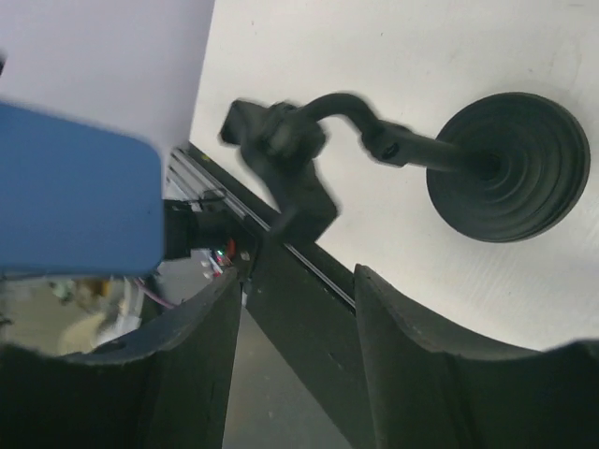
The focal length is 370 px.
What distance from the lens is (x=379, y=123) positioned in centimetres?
17.4

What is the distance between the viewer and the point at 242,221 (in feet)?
1.869

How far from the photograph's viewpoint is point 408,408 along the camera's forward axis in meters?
0.074

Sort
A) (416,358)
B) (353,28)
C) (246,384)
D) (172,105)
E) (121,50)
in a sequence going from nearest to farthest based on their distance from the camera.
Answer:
1. (416,358)
2. (353,28)
3. (246,384)
4. (121,50)
5. (172,105)

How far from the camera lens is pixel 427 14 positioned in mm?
327

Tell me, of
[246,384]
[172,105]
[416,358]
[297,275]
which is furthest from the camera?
[172,105]

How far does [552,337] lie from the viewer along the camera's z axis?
0.252 metres

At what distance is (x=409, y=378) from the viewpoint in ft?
0.239

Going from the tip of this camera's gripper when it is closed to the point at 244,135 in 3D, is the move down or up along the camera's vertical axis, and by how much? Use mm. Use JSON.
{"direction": "up", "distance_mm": 59}

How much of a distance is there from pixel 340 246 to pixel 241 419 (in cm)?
35.4

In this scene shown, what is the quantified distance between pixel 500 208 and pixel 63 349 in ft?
8.491

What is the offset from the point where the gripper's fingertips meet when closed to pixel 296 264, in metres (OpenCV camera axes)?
(-0.004, 0.027, 0.322)

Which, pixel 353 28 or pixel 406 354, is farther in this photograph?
pixel 353 28

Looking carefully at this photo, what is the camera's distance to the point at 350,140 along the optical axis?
15.71 inches

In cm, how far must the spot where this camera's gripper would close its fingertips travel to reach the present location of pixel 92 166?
9.8

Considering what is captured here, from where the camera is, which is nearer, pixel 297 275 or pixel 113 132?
pixel 113 132

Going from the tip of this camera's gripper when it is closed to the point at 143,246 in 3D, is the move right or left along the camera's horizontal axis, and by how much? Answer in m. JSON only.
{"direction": "left", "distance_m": 0.064}

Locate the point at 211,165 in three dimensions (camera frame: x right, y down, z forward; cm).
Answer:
(-16.3, -11.8, 67.1)

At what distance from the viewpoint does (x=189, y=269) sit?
74.3 cm

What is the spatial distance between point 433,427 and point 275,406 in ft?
1.609

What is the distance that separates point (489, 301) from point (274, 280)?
28.6 centimetres

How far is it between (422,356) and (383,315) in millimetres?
30

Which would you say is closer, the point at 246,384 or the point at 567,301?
the point at 567,301

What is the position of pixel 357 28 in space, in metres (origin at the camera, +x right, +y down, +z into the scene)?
(0.061, -0.217, 0.392)

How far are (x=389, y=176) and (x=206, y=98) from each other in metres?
0.459

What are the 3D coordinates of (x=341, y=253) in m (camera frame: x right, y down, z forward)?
(0.045, 0.028, 0.411)

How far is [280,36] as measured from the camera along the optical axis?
19.65 inches
